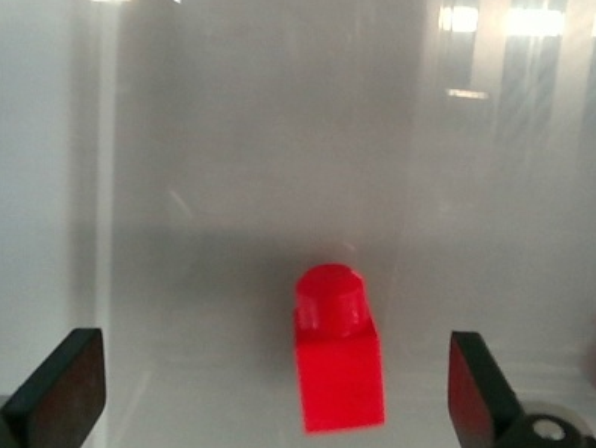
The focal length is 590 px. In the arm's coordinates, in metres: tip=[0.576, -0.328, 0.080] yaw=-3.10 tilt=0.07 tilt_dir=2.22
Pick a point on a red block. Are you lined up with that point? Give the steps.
Red block: pixel (338, 350)
Going straight down, the gripper lands at: (280, 267)
Error right in the image ≈ 0.020 m
Error up in the image ≈ -0.019 m
Image right, in the arm's axes = (cos(yaw), sin(yaw)) = (cos(-3.10), sin(-3.10)) = (-0.999, -0.042)
Image up, in the arm's axes = (-sin(yaw), cos(yaw)) = (0.042, -0.999)
Move = error right × image right + error up × image up = 0.020 × (-0.999, -0.042) + (-0.019) × (0.042, -0.999) = (-0.021, 0.018) m
New position = tip + move = (0.576, -0.328) + (-0.021, 0.018) = (0.555, -0.310) m
Length of the move = √((-0.021)² + 0.018²) = 0.028 m
Lined up (within 0.02 m)? 0.028 ≥ 0.02, so no
